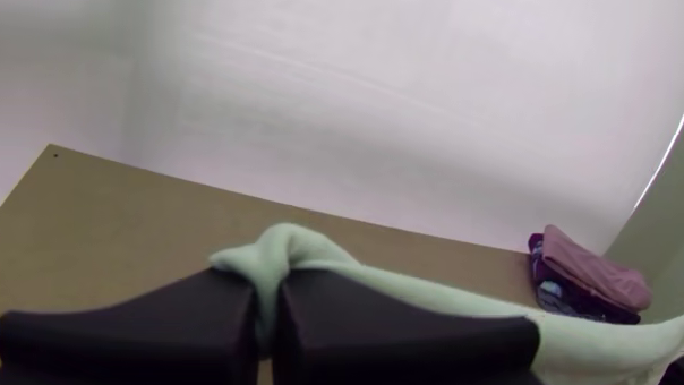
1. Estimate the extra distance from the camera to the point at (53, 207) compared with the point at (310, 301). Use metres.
0.319
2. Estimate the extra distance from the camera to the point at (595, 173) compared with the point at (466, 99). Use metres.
0.212
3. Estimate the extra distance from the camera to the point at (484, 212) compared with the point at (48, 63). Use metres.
0.366
